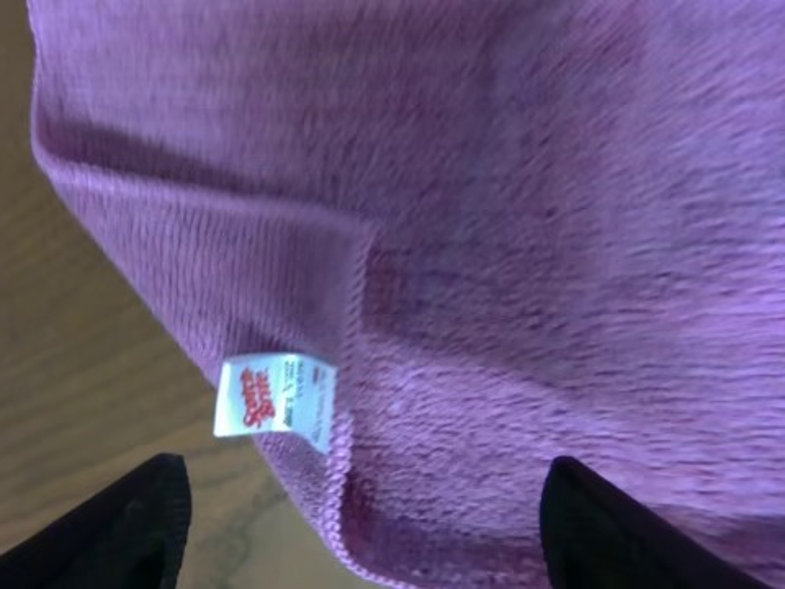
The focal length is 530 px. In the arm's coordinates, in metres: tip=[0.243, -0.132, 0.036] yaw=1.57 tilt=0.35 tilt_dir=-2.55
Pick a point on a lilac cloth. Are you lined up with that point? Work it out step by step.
Lilac cloth: at (522, 203)
Where the gripper would land: (391, 395)
Gap right in the picture ~ 0.030 m
Gap up in the picture ~ 0.050 m
Picture right, in the arm's axes = (cos(yaw), sin(yaw)) = (cos(1.57), sin(1.57)) = (0.001, 1.000)
Picture up, in the arm's axes = (-sin(yaw), cos(yaw)) = (-1.000, 0.001)
Move = gap right * picture right + gap up * picture up = 0.030 * (0.001, 1.000) + 0.050 * (-1.000, 0.001) = (-0.050, 0.030) m
New position = tip + move = (0.243, -0.132) + (-0.050, 0.030) = (0.193, -0.102) m
Length of the move = sqrt((-0.050)**2 + 0.030**2) = 0.058 m
Lined up (within 0.02 m)? 0.058 >= 0.02, so no
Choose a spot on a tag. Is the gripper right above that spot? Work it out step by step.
Tag: at (275, 385)
Where the gripper would land: (391, 395)
Gap right in the picture ~ -0.027 m
Gap up in the picture ~ 0.005 m
Picture right, in the arm's axes = (cos(yaw), sin(yaw)) = (cos(1.57), sin(1.57)) = (0.001, 1.000)
Picture up, in the arm's axes = (-sin(yaw), cos(yaw)) = (-1.000, 0.001)
Move = gap right * picture right + gap up * picture up = -0.027 * (0.001, 1.000) + 0.005 * (-1.000, 0.001) = (-0.005, -0.027) m
New position = tip + move = (0.243, -0.132) + (-0.005, -0.027) = (0.238, -0.159) m
Length of the move = sqrt((-0.005)**2 + (-0.027)**2) = 0.027 m
Lined up (within 0.02 m)? 0.027 >= 0.02, so no
